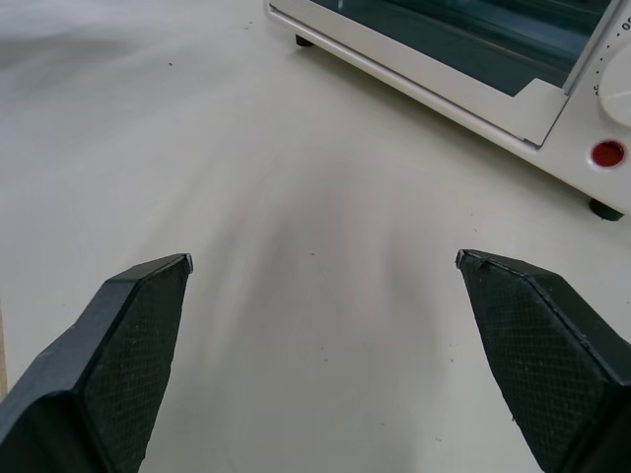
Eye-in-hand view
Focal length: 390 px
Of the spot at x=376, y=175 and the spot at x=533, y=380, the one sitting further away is the spot at x=376, y=175.
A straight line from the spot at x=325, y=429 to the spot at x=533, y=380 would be 71 mm long.
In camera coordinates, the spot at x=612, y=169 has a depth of 177 mm.
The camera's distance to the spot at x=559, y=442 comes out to 64 mm.
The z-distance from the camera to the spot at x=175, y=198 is 195 mm.
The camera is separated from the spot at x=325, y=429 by 122 mm.
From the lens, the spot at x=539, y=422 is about 69 mm away.
